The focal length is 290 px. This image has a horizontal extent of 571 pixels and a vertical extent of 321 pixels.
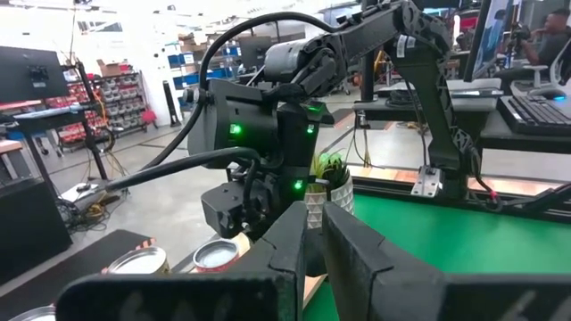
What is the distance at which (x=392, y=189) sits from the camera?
0.721 meters

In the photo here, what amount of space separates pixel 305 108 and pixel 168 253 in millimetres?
2158

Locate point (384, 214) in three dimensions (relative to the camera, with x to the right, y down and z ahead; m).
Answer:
(0.215, 0.114, 0.641)

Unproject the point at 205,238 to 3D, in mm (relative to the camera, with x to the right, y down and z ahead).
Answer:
(-642, 588, 2251)

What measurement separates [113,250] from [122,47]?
447.6 centimetres

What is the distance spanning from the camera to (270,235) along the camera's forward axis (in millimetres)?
76

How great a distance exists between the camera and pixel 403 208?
2.149 ft

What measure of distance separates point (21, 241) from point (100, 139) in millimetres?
1450

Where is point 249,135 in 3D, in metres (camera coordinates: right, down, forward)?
(-0.034, -0.024, 0.252)

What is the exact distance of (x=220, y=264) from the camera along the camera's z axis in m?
0.394

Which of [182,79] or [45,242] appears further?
[182,79]

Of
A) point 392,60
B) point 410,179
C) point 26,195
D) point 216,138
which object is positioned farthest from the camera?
point 26,195

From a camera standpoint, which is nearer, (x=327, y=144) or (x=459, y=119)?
(x=459, y=119)

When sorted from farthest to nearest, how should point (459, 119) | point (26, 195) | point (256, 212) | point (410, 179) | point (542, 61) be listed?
point (542, 61), point (26, 195), point (459, 119), point (410, 179), point (256, 212)

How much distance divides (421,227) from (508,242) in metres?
0.142

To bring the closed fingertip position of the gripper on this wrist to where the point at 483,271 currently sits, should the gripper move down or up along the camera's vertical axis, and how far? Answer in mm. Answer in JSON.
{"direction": "down", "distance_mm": 152}

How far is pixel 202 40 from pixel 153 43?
94.9 centimetres

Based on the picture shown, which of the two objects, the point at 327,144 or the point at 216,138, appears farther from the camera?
the point at 327,144

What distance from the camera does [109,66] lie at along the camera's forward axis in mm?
5133

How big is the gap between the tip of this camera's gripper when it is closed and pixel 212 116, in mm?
158

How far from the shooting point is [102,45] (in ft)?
16.586

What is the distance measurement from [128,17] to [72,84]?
300.3 centimetres

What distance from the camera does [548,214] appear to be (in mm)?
545

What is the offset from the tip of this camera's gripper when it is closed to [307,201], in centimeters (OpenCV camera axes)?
(2.4, 4.7, 39.7)

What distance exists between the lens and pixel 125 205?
2957 mm

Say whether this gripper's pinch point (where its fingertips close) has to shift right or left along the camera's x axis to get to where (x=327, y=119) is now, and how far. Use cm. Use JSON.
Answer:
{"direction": "right", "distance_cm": 3.3}

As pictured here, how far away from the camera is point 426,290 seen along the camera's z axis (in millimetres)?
39
